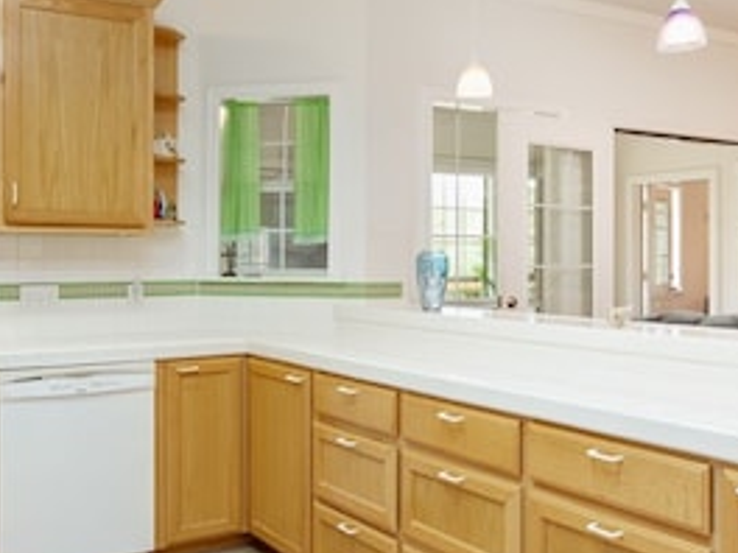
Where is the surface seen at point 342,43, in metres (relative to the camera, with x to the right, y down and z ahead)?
(-0.13, -1.11, 4.64)

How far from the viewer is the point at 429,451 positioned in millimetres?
2916

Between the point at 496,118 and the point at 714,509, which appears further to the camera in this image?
the point at 496,118

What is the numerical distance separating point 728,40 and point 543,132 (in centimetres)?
183

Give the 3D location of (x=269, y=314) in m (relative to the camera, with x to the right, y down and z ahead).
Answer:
(-0.50, 0.20, 4.65)

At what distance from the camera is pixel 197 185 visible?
4.69m

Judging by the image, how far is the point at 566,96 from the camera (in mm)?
5458

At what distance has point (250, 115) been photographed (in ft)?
15.6

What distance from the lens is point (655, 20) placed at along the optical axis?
585 centimetres

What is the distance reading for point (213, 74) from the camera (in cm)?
472

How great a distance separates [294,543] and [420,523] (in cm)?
94

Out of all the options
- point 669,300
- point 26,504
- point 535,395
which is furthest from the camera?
point 669,300

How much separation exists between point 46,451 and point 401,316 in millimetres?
1531

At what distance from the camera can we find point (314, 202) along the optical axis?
15.4ft

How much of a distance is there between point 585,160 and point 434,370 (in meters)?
2.72

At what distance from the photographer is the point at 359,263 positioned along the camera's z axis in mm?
4562

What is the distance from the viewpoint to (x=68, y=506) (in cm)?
366

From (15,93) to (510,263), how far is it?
267 centimetres

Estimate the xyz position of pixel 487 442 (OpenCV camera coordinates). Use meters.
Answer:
(0.34, 0.48, 2.64)

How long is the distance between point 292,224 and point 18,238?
130 cm

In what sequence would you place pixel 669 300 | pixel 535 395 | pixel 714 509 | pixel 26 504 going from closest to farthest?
pixel 714 509, pixel 535 395, pixel 26 504, pixel 669 300

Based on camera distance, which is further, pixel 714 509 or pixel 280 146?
pixel 280 146

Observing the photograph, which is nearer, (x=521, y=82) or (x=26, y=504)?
(x=26, y=504)
